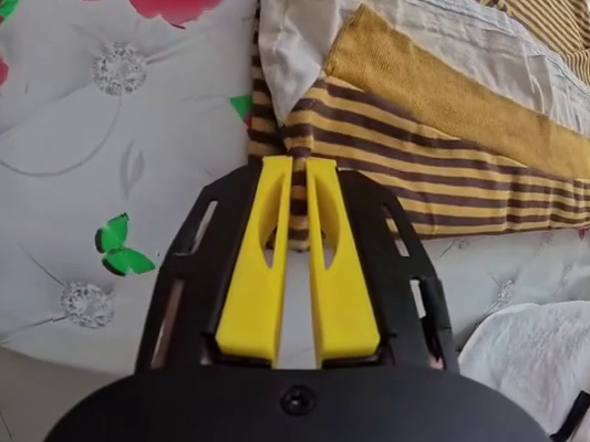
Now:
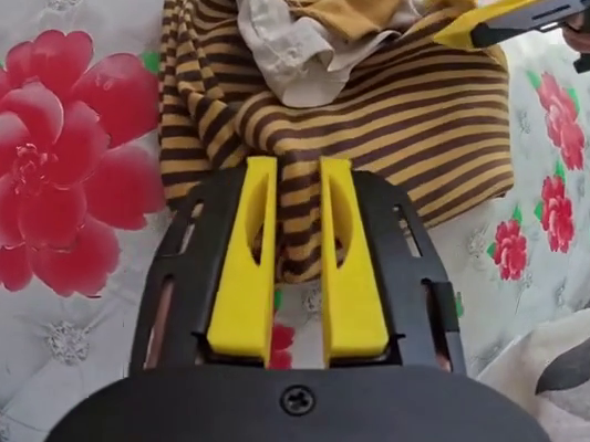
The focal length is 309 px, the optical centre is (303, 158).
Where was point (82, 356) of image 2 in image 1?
[130, 87]
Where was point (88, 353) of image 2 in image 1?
[139, 84]
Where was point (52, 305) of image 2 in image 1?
[125, 24]
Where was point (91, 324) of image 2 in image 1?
[159, 54]
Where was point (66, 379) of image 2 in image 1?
[98, 109]
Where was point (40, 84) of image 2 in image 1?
out of view
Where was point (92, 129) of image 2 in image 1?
out of view
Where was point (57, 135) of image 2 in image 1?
out of view
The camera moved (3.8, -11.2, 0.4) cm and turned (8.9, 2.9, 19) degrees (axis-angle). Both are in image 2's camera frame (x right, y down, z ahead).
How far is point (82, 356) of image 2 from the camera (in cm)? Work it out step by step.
Match in image 1: (130, 87)
Lens distortion: too large to triangulate
Depth: about 14.8 cm
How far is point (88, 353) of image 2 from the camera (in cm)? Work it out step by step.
Match in image 1: (139, 84)
Lens distortion: too large to triangulate
Depth: about 15.0 cm
